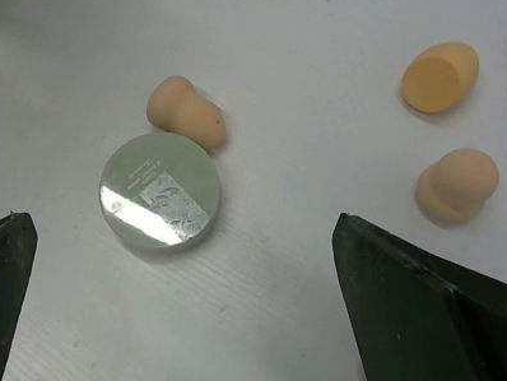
hmm, the round compact near (161,189)... left of my hand or right?
left

fingertips to the round compact near (161,189), forward component along the gripper's axis only? No need to be exact.
11 centimetres

